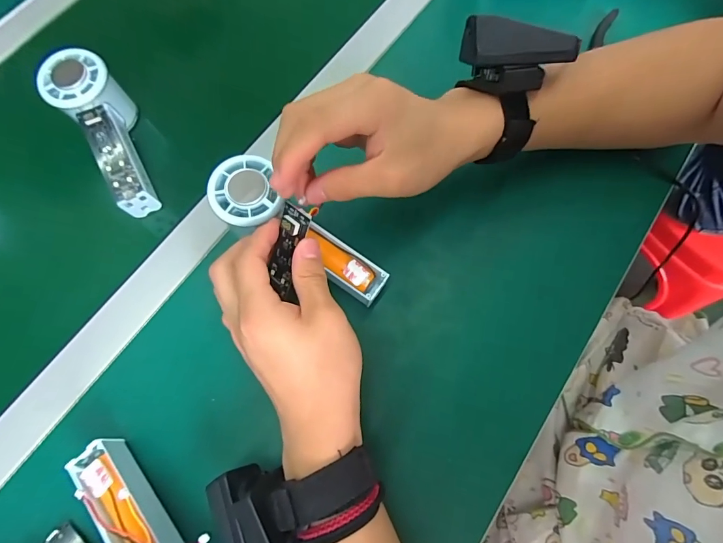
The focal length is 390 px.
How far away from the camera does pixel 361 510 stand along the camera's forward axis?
21.8 cm

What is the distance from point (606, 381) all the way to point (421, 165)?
0.333m

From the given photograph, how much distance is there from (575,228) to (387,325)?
0.635ft

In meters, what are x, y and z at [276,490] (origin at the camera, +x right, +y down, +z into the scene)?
(-0.049, 0.128, 0.228)

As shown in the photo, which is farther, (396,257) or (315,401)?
(396,257)

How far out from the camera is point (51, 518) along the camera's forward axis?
0.275 metres

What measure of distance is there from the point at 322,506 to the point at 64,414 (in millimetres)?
223

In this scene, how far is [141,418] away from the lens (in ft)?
0.975

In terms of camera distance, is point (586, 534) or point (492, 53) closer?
point (492, 53)

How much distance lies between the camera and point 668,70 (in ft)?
0.922

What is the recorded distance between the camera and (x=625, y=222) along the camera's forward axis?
1.136ft

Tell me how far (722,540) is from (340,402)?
228 millimetres

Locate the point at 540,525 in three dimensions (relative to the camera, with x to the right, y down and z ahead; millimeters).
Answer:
(170, 242, 370)

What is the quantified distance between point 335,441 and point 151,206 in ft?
0.874

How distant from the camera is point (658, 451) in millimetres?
274

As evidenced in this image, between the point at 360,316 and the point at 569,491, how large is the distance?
252 millimetres

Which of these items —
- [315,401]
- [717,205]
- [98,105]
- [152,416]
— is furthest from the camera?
[717,205]

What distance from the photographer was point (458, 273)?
337mm

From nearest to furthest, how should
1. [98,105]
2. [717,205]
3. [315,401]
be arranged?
1. [315,401]
2. [98,105]
3. [717,205]

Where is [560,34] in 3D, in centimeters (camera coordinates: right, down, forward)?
(12.7, -15.1, 24.8)

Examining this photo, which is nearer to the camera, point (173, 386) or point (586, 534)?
point (173, 386)

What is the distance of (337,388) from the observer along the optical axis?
0.231 m

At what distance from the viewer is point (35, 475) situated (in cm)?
28.6
